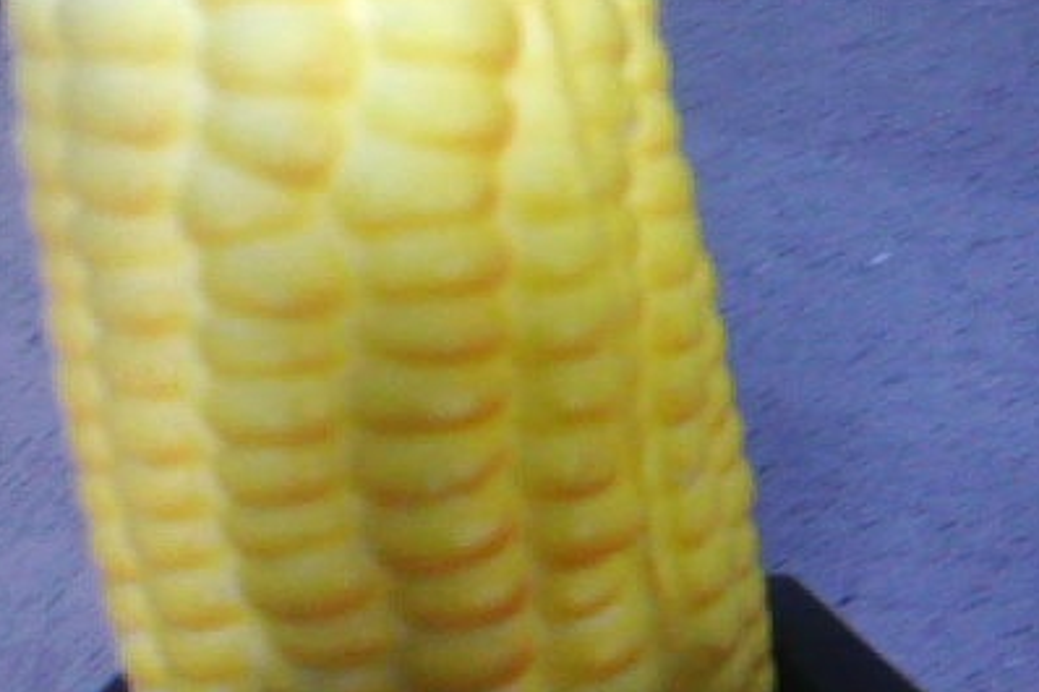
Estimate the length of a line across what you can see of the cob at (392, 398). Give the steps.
Physical size ≈ 4.5 cm
Opposite edges: (74, 451), (723, 345)
Size in pixels = √((723 - 74)² + (451 - 345)²) = 658 px
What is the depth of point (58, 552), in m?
0.422
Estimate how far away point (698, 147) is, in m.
0.447
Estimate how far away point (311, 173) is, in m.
0.074
